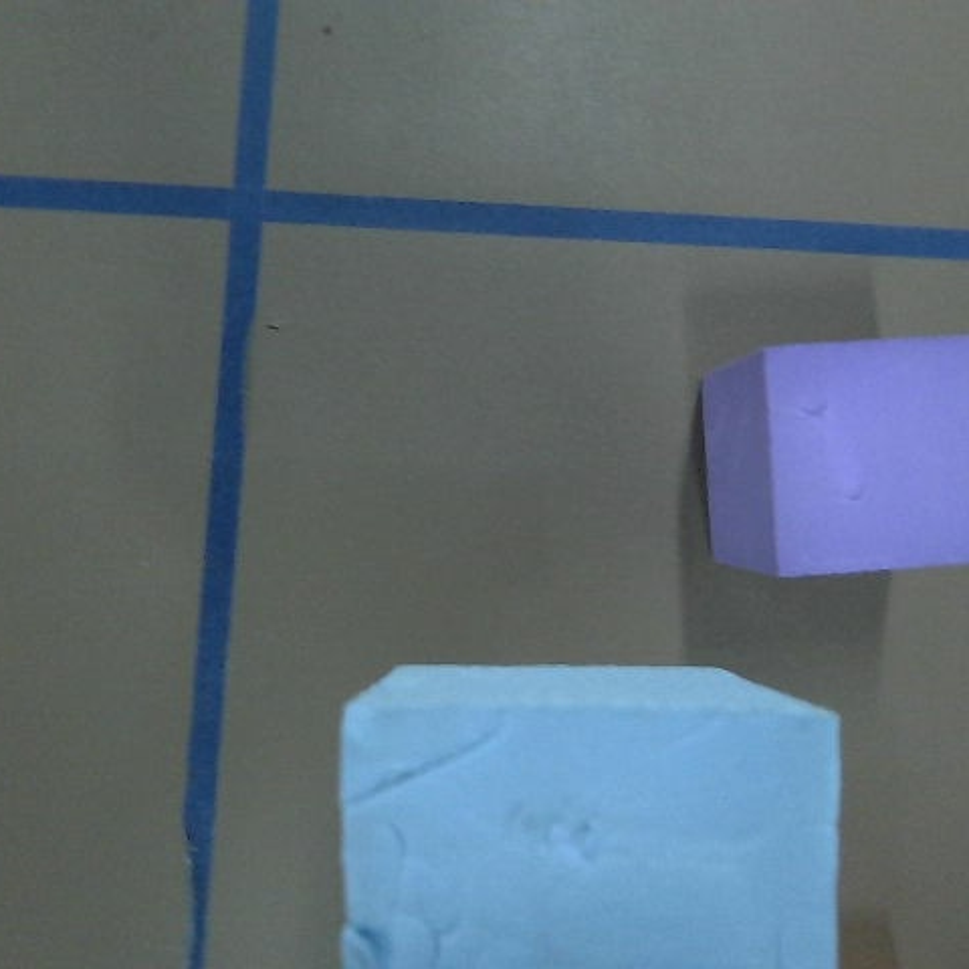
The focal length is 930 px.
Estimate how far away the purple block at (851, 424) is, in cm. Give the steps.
Physical size ≈ 6.0 cm
Edges: (845, 341), (862, 570)
Apparent size = √((862 − 845)² + (570 − 341)²) = 230 px
Depth = focal length × physical size ÷ apparent size = 930 × 6.0 ÷ 230 = 24.3 cm
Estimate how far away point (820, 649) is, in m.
0.301
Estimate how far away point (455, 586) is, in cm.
29.5
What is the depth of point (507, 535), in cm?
29.6
